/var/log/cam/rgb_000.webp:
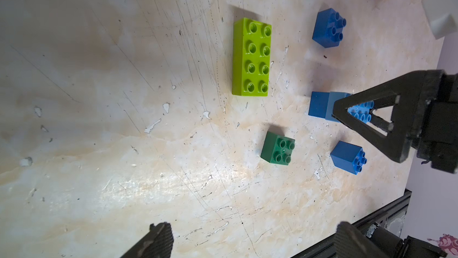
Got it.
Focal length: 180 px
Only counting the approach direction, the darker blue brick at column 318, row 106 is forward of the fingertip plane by 169 millimetres.
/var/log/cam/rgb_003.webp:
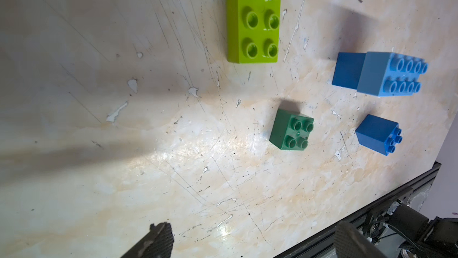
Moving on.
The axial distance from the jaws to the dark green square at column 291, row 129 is 83 millimetres.
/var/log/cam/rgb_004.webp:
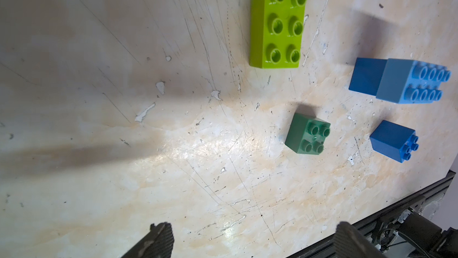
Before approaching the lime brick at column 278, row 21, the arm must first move 17 millimetres right and 93 millimetres up.
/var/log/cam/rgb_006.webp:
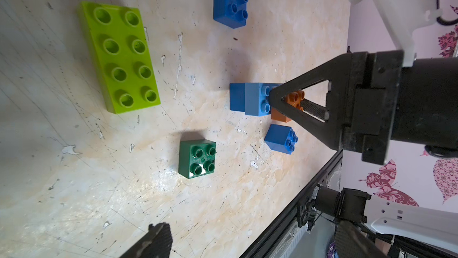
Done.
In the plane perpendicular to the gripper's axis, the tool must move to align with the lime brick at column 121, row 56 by 87 millimetres left and 75 millimetres up.
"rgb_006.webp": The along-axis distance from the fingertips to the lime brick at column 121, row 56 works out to 67 millimetres.
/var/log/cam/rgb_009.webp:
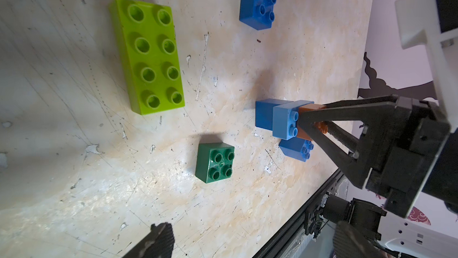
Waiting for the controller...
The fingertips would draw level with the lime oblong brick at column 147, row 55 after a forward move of 61 millimetres.
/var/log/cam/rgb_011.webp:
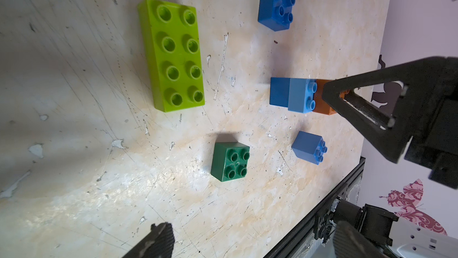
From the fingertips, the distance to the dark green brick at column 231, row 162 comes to 87 millimetres.
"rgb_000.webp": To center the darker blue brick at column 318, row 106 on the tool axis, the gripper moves 89 millimetres right and 5 millimetres up.
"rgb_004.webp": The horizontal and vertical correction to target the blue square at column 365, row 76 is 114 millimetres right and 51 millimetres up.
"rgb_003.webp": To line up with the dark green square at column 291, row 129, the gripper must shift right.
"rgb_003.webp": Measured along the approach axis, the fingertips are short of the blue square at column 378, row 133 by 148 millimetres.
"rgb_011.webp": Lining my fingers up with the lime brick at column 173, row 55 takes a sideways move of 51 millimetres left.
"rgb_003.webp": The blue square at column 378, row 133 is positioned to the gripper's right.
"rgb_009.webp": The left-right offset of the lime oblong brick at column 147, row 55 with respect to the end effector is 66 millimetres left.
